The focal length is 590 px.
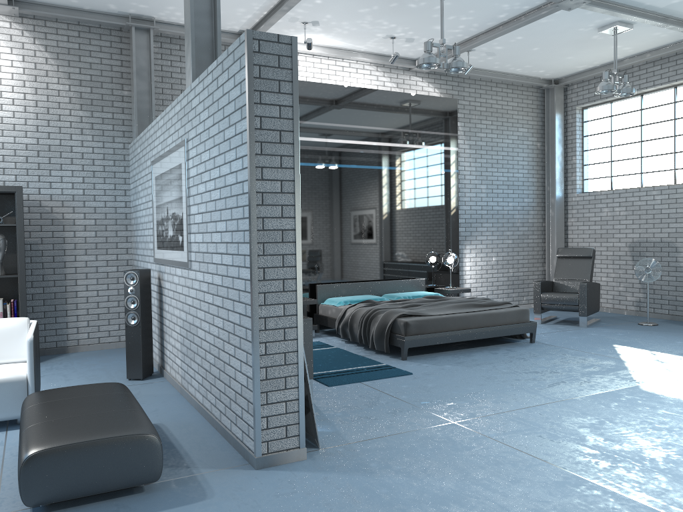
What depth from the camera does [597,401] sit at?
4654 mm

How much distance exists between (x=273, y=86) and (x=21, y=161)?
4.69 metres

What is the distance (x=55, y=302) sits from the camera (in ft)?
22.8

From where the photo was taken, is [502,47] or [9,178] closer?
[9,178]

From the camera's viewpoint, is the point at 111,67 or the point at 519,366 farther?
the point at 111,67

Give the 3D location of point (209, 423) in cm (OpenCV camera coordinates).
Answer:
(-95, 121, 425)

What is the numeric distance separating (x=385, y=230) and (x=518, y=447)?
5.45 m

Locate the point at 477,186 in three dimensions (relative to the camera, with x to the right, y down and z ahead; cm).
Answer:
(227, -116, 987)

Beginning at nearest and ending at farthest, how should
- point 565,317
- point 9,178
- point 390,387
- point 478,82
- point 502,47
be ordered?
point 390,387, point 9,178, point 502,47, point 565,317, point 478,82

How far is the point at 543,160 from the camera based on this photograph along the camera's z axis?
34.7 ft

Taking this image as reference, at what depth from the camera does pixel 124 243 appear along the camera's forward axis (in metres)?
7.30

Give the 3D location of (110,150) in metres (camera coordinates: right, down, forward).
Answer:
(-2.81, -1.29, 7.20)

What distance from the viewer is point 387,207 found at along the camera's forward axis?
29.1 feet

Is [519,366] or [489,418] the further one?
[519,366]

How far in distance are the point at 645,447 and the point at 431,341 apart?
9.61 ft

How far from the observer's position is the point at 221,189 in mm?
3847

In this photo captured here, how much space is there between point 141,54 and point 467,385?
212 inches

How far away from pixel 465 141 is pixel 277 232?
6979 millimetres

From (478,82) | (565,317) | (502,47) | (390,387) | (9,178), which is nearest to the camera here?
(390,387)

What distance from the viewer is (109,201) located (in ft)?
23.6

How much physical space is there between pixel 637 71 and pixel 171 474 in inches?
356

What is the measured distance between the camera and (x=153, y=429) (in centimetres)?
317

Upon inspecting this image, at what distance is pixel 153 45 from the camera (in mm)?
7412
